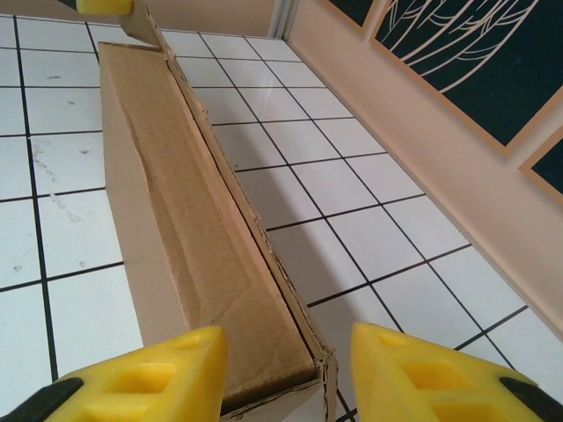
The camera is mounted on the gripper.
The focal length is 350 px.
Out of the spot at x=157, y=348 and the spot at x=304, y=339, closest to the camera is the spot at x=157, y=348.
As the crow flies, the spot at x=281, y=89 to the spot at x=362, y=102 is 6.4 inches.
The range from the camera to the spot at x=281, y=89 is 24.9 inches.
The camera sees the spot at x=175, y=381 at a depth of 2.5 inches.
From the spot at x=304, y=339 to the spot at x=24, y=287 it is 10.2 inches.
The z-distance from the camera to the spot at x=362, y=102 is 26.3 inches.
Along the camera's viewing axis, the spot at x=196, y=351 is 2.9 inches out.
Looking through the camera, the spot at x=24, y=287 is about 11.2 inches away.
